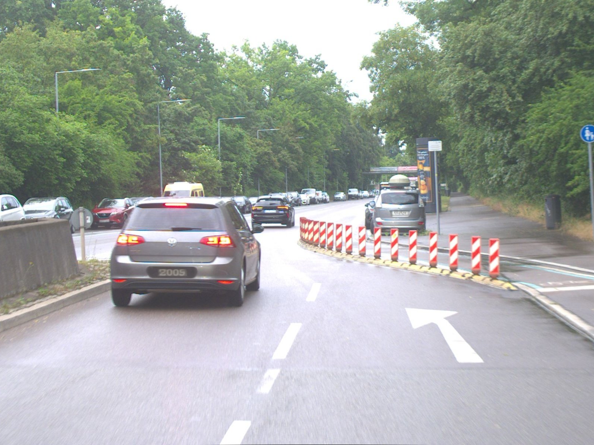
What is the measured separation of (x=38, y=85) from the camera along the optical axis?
234ft

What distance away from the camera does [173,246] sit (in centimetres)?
1538

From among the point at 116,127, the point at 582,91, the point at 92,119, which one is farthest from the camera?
the point at 116,127

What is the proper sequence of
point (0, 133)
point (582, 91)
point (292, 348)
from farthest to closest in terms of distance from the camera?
point (0, 133), point (582, 91), point (292, 348)

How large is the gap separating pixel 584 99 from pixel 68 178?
36.1 metres

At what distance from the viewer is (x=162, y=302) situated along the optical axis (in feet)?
50.7

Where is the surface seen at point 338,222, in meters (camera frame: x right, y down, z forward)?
(0.98, 0.01, 29.89)

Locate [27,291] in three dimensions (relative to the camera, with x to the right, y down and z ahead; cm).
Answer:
(-347, 88, 1640)

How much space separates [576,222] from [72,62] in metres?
48.0

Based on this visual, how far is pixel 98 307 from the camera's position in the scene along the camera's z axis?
55.6ft

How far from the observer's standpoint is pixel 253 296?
1851cm

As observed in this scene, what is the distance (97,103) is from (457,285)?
59310 mm

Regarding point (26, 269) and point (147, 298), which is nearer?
point (147, 298)

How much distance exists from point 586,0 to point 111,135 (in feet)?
128

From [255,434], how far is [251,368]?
3056mm

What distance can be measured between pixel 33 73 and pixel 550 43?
41694 millimetres

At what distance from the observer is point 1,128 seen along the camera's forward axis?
61181 millimetres

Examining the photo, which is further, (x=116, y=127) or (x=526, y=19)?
(x=116, y=127)

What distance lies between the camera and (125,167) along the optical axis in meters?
73.0

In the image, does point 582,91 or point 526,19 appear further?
point 526,19

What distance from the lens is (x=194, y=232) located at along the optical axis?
15346 mm

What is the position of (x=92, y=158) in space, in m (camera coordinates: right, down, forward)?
(-10.08, -3.12, 62.91)

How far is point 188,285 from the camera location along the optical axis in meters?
15.3
